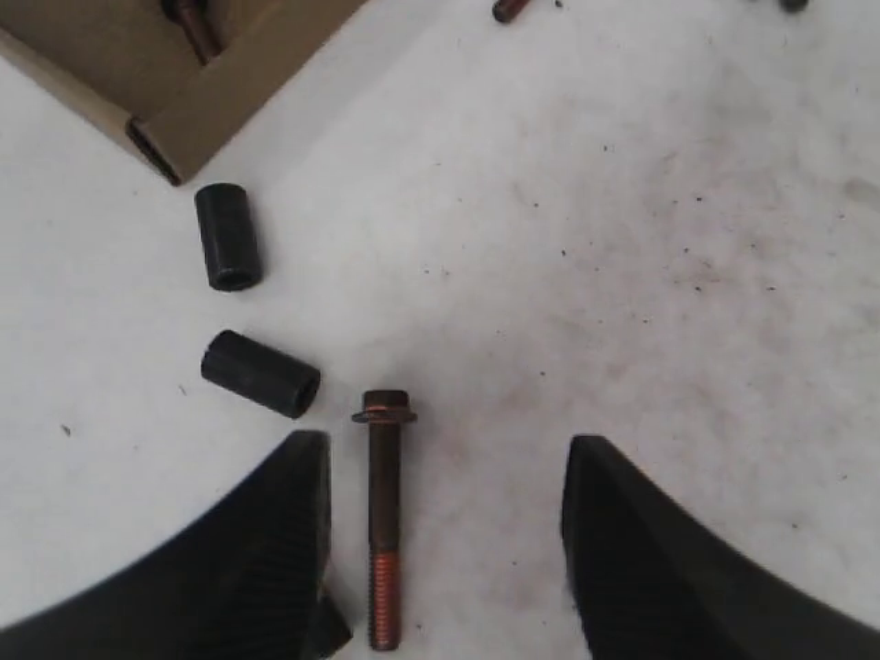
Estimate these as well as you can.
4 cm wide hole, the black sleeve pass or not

yes

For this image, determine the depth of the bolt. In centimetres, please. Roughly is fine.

20 cm

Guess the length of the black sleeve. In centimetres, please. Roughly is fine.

4 cm

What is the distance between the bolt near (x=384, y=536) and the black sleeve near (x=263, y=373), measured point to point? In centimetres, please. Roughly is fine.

6 cm

